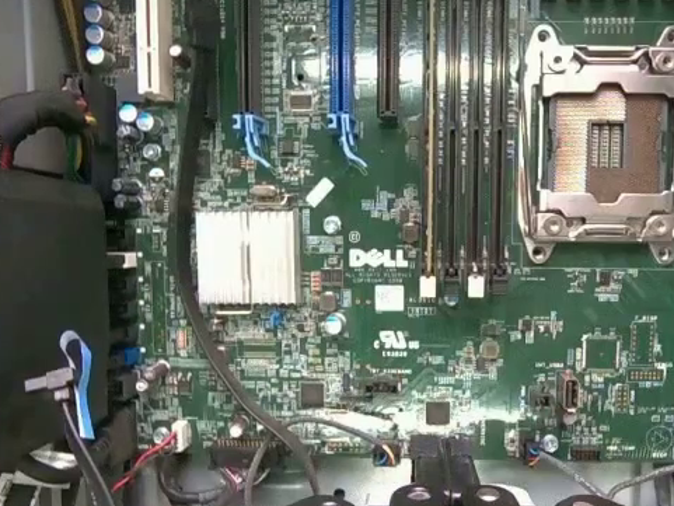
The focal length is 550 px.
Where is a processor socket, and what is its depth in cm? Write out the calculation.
Location: (607, 122)
Edges: (607, 241), (609, 46)
Size in pixels = sqrt((609 - 607)^2 + (241 - 46)^2) = 195 px
Real size ≈ 8.4 cm
Depth = focal length * real size / size in pixels = 550 * 8.4 / 195 = 23.7 cm
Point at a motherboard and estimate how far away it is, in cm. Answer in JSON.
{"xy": [492, 168], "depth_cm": 24.3}
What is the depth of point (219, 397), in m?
0.259
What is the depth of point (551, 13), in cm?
23.9
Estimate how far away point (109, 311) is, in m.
0.246
